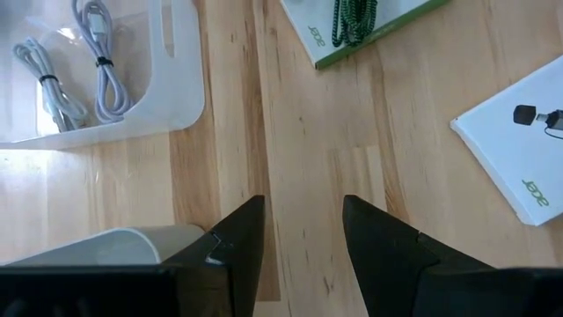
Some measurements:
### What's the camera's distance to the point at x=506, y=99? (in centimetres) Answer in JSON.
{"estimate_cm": 19.0}

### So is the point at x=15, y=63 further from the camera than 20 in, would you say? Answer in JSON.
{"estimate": false}

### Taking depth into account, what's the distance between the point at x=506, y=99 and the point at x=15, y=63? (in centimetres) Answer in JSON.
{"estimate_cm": 45.2}

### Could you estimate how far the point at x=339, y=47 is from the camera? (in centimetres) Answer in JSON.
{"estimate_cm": 21.4}

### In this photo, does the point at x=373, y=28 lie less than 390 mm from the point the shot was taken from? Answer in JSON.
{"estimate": true}

